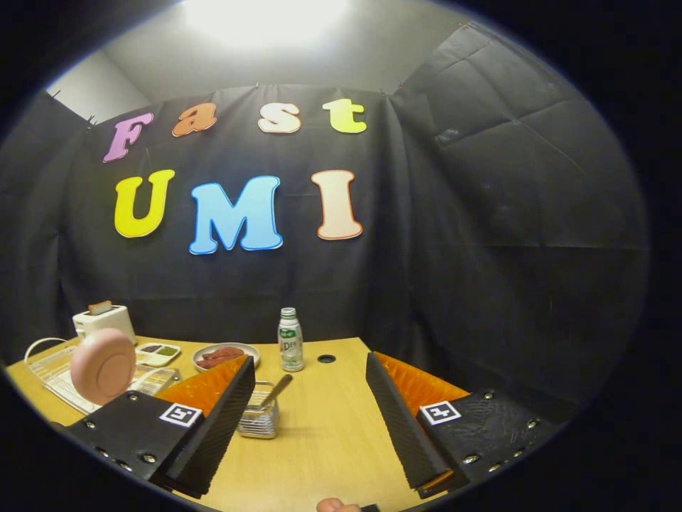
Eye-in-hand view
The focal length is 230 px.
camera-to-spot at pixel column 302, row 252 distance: 0.80 m
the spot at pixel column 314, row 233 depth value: 0.81 m
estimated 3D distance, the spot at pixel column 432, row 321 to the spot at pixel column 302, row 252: 0.54 m
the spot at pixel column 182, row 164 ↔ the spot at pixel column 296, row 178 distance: 0.47 m
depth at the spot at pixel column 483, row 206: 0.55 m
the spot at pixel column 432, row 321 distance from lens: 0.75 m
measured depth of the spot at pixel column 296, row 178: 0.80 m
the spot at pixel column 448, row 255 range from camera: 0.70 m
